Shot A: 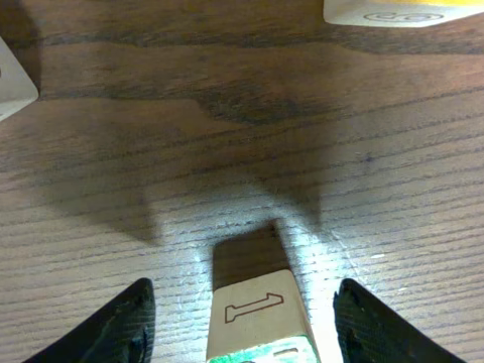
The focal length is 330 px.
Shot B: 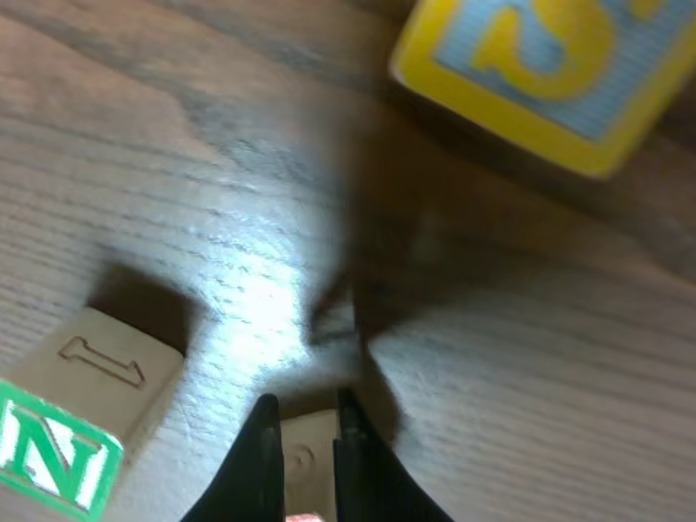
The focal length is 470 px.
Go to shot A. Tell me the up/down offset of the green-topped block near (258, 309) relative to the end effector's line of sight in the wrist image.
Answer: Down 0.2 in
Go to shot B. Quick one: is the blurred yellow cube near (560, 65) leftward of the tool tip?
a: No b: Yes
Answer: a
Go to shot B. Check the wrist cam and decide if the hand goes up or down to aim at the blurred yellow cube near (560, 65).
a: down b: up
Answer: b
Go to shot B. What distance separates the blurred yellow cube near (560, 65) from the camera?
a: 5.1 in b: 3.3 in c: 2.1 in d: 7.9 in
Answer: c
